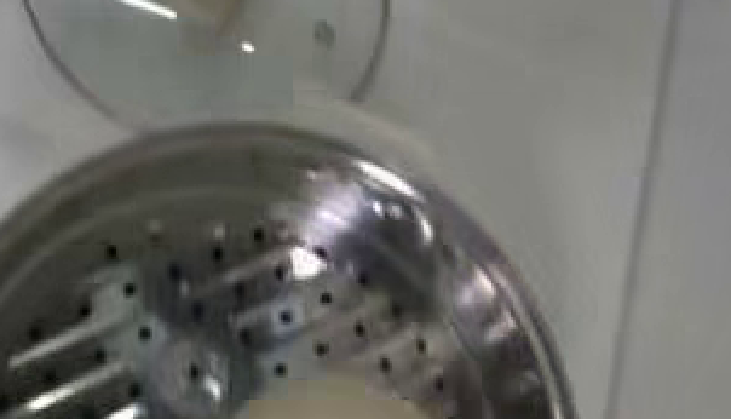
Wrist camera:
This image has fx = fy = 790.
the perforated tray at 146,357 z distance from camera	379 mm
d(pixel 514,318, pixel 168,214)	179 mm
real distance pixel 674,170 to the perforated tray at 146,357	483 mm
which farther pixel 177,202 vs pixel 415,136	pixel 415,136
measured distance pixel 415,136 to pixel 177,202	274 mm
sensor-to-pixel 640,127 distance	715 mm
